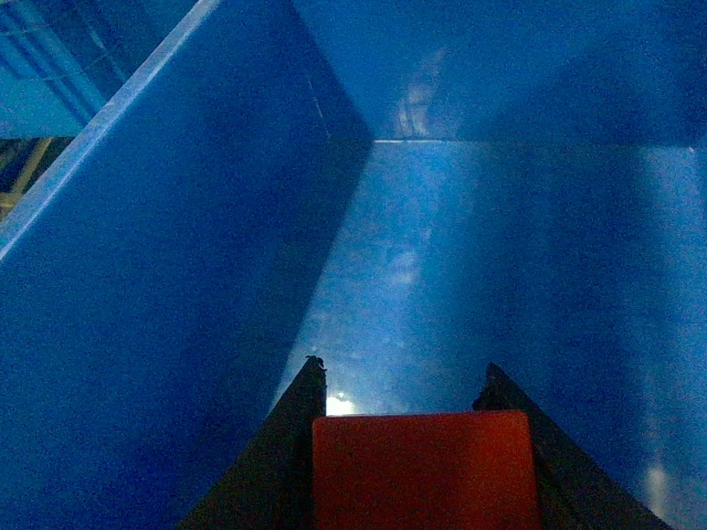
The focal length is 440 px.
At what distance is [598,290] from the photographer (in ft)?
0.99

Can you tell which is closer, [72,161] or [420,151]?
[72,161]

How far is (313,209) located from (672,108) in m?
0.29

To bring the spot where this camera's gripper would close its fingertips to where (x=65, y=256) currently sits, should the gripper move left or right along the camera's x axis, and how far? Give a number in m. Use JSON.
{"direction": "left", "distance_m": 0.146}

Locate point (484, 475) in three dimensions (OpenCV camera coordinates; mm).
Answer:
(19, 31, 68)

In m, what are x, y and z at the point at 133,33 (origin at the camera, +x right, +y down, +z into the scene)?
(-0.278, -0.292, 0.532)

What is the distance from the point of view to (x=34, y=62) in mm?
479

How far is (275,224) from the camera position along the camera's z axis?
1.190ft

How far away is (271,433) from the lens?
71 mm

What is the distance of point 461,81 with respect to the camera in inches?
14.03

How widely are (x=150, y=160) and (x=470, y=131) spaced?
268mm

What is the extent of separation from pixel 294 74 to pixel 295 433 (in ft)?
1.16

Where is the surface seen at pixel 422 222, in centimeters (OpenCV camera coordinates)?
(4.9, -4.2, 36.4)

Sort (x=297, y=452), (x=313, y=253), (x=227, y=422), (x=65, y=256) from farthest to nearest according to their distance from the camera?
(x=313, y=253)
(x=227, y=422)
(x=65, y=256)
(x=297, y=452)

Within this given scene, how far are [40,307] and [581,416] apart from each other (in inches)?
11.38

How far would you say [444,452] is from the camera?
0.221 ft

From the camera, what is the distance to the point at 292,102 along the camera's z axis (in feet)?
1.20

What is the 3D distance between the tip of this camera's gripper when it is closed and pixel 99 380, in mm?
191

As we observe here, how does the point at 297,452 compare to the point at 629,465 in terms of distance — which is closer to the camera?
the point at 297,452

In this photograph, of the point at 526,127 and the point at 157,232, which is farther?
the point at 526,127

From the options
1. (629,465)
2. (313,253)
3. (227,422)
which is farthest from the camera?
(313,253)

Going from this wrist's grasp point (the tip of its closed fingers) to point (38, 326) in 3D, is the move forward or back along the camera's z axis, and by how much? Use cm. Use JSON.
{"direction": "forward", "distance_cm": 9.2}

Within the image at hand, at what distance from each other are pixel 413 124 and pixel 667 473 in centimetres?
31.9

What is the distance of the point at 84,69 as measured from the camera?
1.575ft

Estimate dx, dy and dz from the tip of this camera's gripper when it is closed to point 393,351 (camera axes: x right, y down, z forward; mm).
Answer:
(13, 32, 206)

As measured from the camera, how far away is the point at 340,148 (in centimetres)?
43.4

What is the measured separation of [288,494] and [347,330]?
0.859 feet
